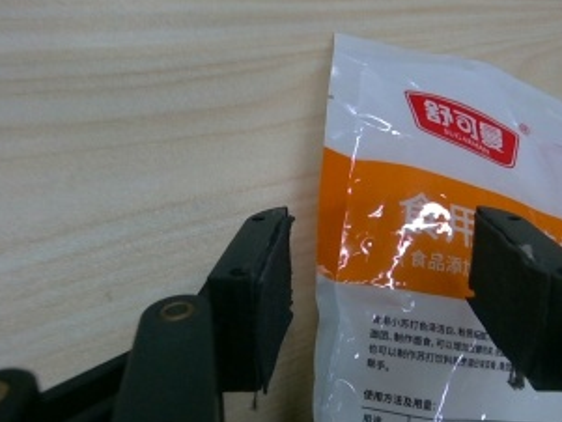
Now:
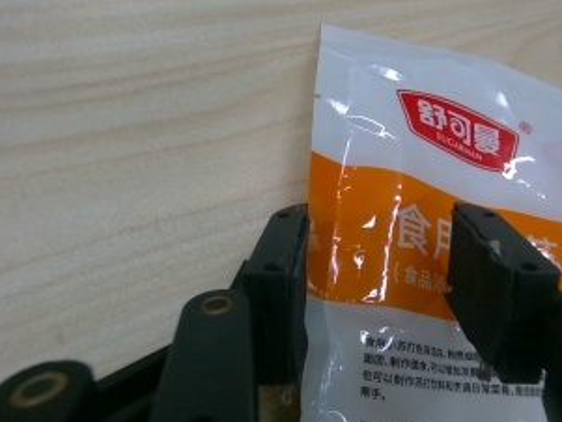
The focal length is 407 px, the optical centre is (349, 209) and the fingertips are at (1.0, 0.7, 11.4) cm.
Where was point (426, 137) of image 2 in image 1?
[434, 132]
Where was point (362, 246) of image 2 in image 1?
[370, 233]
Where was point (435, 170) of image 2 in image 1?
[443, 163]
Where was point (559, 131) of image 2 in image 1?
[553, 135]
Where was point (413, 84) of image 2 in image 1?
[421, 87]
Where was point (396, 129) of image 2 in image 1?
[404, 127]
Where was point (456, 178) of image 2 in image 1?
[463, 169]
